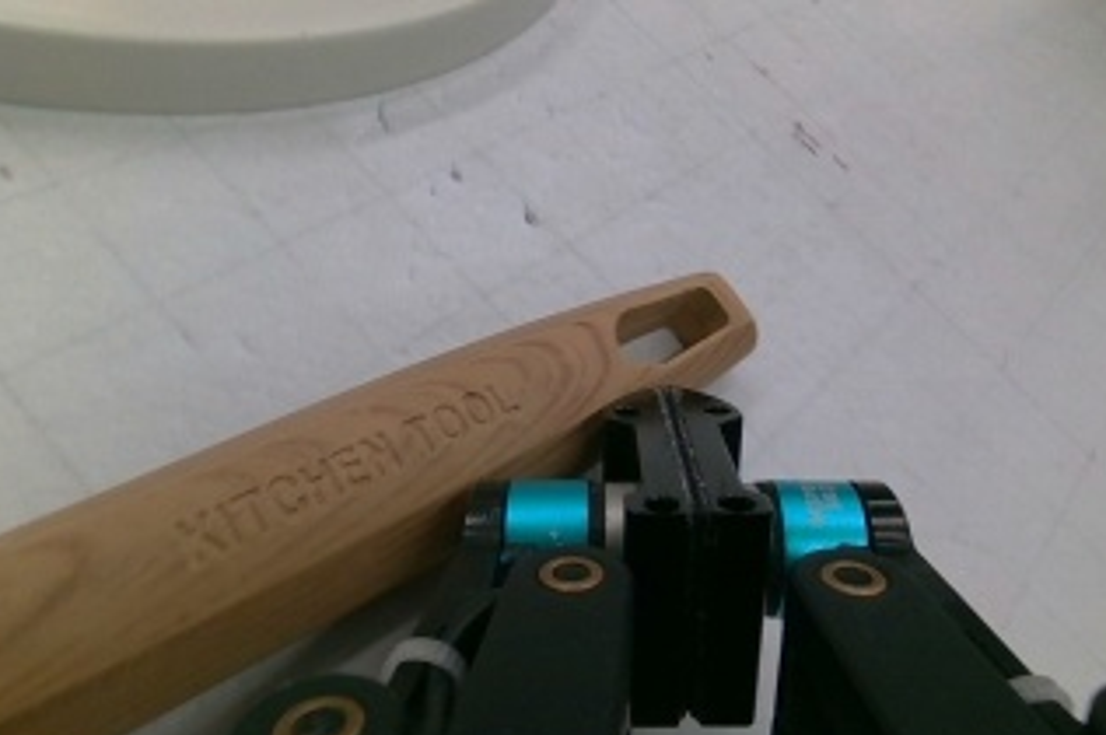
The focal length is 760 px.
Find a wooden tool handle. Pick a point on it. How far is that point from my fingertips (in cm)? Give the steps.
Where the fingertips would meet: at (656, 470), depth ≈ 11.4 cm
Wooden tool handle: at (54, 635), depth ≈ 6.2 cm
Ahead = object depth − fingertip depth = 6.2 − 11.4 = -5.2 cm
Right of the fingertips ≈ -5.4 cm
Down from the fingertips ≈ 1.0 cm
Distance = √(ahead² + right² + down²) = √((-5.2)² + (-5.4)² + 1.0²) = 7.6 cm
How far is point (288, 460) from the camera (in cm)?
7.5
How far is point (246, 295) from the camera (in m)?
0.11
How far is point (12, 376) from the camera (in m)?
0.09
